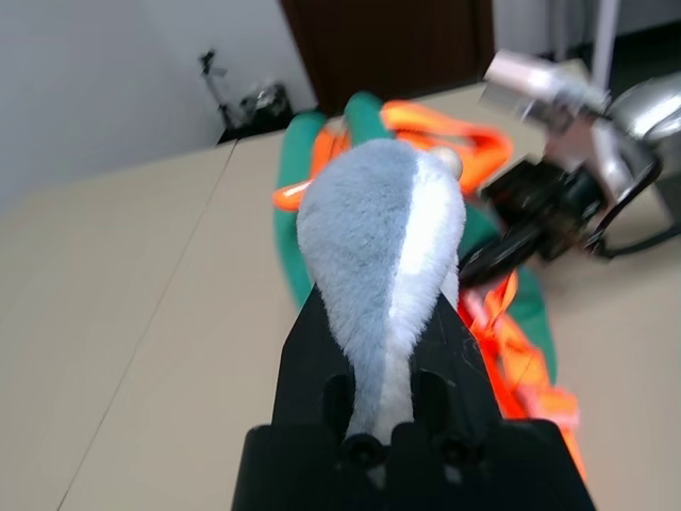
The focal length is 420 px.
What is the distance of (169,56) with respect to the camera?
204.4 centimetres

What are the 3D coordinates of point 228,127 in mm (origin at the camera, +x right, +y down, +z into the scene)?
(-659, -751, 2409)

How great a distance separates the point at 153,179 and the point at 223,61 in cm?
157.8

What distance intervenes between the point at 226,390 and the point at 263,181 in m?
0.372

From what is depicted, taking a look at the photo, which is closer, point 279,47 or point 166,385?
point 166,385

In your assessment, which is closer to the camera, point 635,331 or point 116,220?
point 635,331

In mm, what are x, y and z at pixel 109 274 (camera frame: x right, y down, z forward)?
(-339, 24, 604)

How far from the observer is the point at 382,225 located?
0.092 m

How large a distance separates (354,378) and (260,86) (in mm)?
2346

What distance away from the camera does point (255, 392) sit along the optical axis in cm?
40.4

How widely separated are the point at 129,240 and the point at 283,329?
35.9 cm

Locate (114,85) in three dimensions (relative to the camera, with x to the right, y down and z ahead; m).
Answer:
(-0.947, -0.713, 1.722)

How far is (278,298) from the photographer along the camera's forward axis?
0.487 m

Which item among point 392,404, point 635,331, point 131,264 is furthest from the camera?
point 131,264

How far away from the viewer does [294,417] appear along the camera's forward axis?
0.072 metres

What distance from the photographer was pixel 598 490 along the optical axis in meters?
0.278

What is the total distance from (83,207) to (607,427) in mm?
868

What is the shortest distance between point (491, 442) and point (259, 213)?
23.03 inches

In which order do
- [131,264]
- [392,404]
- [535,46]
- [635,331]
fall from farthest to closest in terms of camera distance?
[535,46]
[131,264]
[635,331]
[392,404]

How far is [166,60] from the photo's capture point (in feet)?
6.635

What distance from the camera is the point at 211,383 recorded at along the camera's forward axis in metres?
0.422

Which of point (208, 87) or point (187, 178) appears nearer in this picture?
point (187, 178)

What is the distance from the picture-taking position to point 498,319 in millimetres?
290
